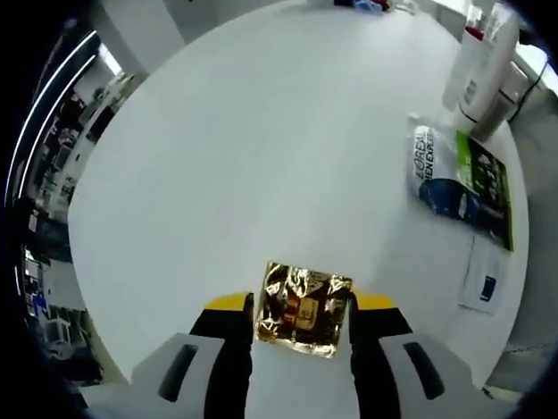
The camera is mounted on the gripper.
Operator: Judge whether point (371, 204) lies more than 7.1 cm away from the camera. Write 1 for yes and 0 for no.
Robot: 1
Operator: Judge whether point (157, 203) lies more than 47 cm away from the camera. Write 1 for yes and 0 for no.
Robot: 0
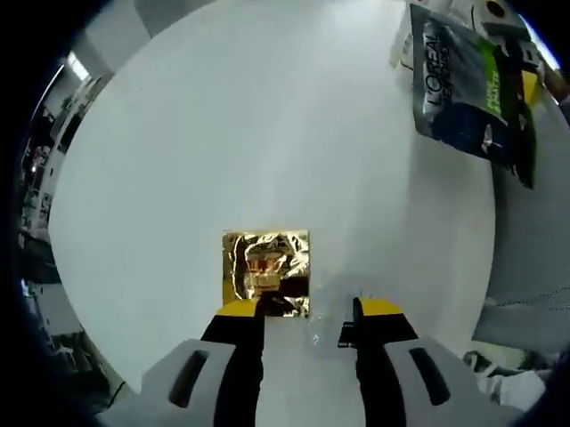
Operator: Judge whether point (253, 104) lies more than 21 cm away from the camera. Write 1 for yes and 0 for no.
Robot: 0
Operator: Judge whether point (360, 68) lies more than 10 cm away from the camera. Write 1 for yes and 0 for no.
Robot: 1
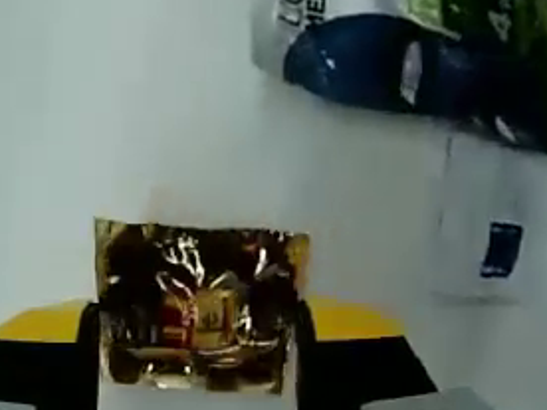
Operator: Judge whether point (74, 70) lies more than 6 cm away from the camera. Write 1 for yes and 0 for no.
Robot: 1
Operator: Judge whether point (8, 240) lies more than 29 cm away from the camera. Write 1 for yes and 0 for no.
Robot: 0
